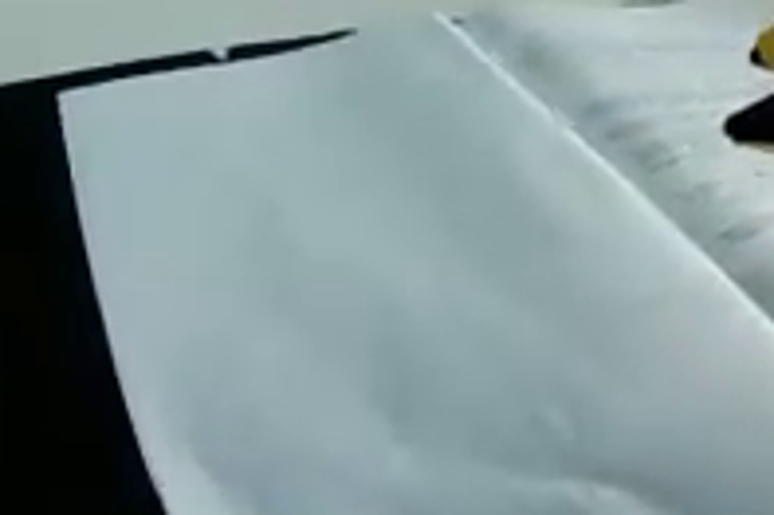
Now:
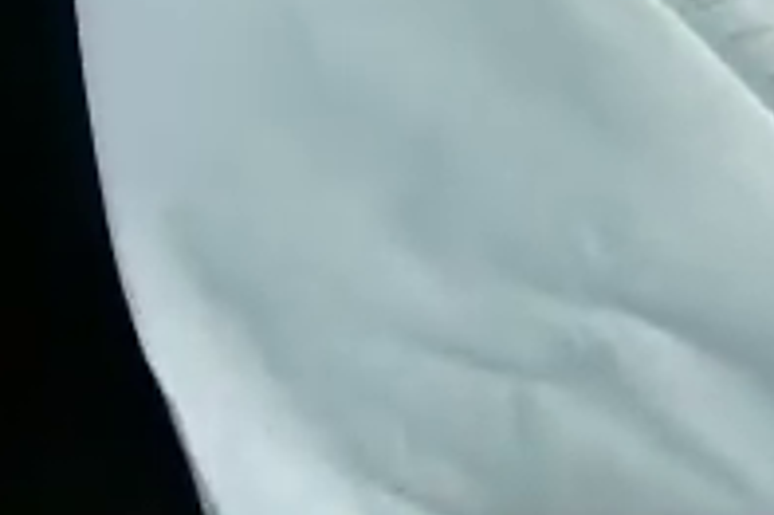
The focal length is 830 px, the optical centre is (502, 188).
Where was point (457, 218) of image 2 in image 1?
[438, 402]
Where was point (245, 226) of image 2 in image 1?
[250, 420]
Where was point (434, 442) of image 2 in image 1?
out of view
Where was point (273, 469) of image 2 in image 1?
out of view
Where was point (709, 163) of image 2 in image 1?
[664, 327]
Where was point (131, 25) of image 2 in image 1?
[128, 224]
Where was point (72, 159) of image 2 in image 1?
[87, 359]
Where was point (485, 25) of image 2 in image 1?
[453, 208]
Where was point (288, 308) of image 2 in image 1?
[295, 495]
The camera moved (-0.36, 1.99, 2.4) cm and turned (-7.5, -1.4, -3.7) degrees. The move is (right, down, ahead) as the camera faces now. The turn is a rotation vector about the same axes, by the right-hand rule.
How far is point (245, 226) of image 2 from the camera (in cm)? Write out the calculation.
Same point in image 1: (250, 420)
Lens distortion: too large to triangulate
Depth by eye ≈ 18.2 cm
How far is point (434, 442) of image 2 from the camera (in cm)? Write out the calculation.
Same point in image 1: out of view, so can't triangulate
Depth by eye ≈ 15.3 cm
